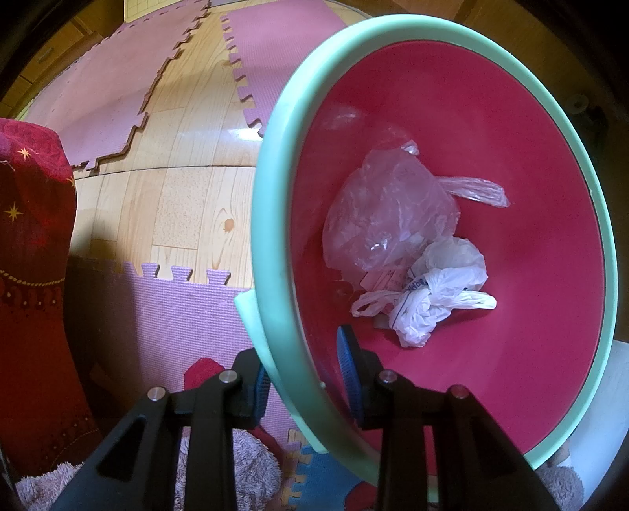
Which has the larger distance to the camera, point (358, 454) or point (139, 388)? point (139, 388)
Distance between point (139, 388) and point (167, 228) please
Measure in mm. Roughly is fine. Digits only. 286
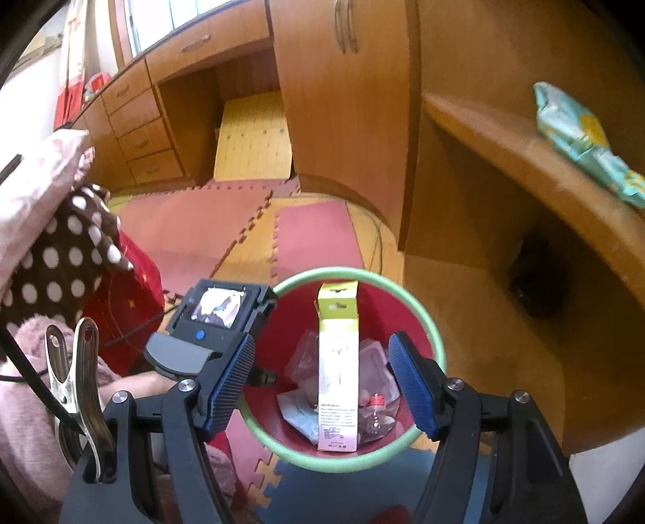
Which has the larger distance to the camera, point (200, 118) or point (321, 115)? point (200, 118)
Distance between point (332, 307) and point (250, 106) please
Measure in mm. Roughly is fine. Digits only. 1164
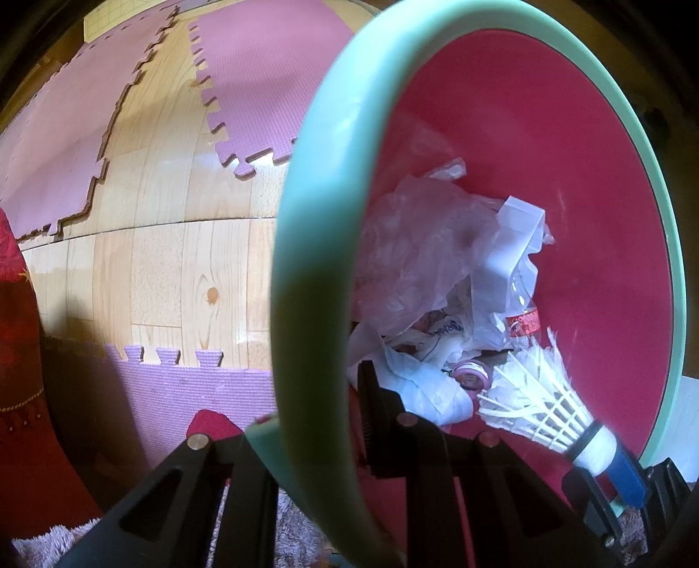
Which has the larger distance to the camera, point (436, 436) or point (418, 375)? point (418, 375)
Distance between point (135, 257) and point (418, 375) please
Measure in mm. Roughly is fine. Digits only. 355
